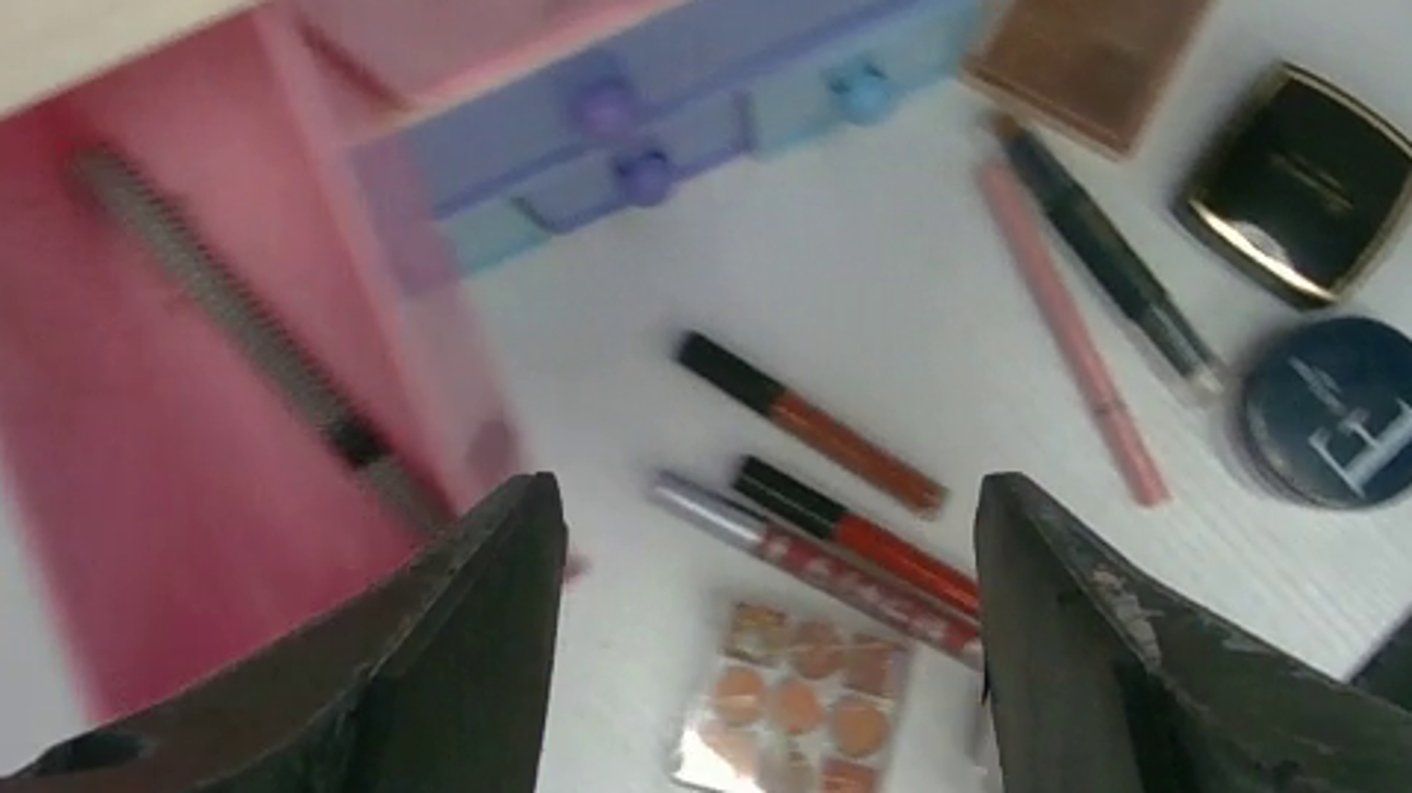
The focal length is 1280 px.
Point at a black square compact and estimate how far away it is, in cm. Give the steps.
Location: (1304, 181)
Edge pixels: (1244, 269), (1362, 104)
Size in pixels = sqrt((1362 - 1244)**2 + (269 - 104)**2) = 203 px
Actual size ~ 6.9 cm
Distance = focal length * actual size / size in pixels = 1280 * 6.9 / 203 = 43.5 cm
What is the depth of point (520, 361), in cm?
44.4
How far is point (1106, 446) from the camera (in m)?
0.44
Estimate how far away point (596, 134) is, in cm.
33.0
